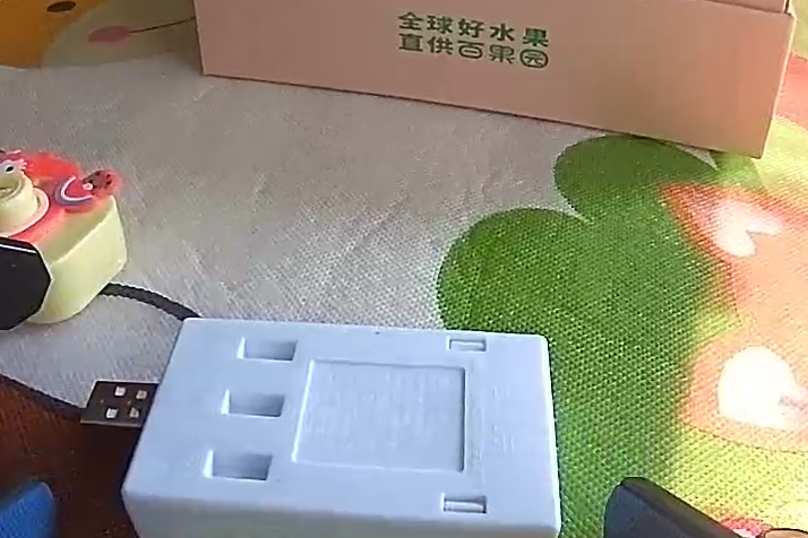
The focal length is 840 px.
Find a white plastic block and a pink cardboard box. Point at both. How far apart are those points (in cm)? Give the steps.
White plastic block: pixel (288, 436), depth ≈ 15.1 cm
Pink cardboard box: pixel (500, 12), depth ≈ 24.9 cm
Offset across the image ≈ 12.7 cm
Depth offset = 24.9 - 15.1 = 9.8 cm
Distance = sqrt(offset across the image^2 + depth offset^2) = sqrt(12.7^2 + 9.8^2) = 16.0 cm
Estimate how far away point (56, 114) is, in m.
0.29
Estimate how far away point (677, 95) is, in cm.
24.4
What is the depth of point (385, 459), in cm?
14.6
